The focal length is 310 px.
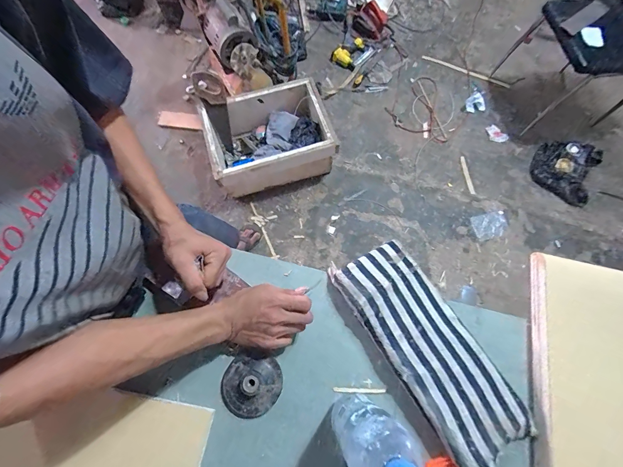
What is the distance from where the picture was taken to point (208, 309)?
408 mm

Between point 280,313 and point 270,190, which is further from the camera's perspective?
point 270,190

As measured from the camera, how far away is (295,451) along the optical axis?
0.427 metres

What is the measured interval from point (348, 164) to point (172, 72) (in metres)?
1.147

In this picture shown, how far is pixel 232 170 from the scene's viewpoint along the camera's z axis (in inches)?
48.86

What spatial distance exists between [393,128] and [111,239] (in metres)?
1.565

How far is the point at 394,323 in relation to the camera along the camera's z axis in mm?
447

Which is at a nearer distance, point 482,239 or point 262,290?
point 262,290

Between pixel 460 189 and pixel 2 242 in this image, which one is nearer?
pixel 2 242

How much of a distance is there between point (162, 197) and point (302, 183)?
1.104m

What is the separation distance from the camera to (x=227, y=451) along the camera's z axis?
0.420 metres

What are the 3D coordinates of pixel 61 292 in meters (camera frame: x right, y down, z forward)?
(-0.223, 0.053, 0.273)

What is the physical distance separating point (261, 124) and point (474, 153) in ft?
3.565

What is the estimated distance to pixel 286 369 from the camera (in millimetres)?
461

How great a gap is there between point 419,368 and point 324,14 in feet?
6.603

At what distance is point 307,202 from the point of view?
1.458 m

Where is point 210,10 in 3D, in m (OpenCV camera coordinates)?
(-0.387, -0.855, 1.174)

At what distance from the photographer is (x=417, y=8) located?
1.937 metres

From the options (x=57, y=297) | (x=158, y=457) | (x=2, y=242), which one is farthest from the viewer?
(x=158, y=457)

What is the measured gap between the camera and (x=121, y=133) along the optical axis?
0.391 m

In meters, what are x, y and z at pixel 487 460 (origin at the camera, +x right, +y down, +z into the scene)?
(0.227, 0.292, 0.393)

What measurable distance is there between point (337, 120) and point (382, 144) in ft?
0.939

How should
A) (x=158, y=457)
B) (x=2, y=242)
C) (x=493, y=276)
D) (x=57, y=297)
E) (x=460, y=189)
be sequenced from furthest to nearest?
(x=460, y=189) → (x=493, y=276) → (x=158, y=457) → (x=57, y=297) → (x=2, y=242)
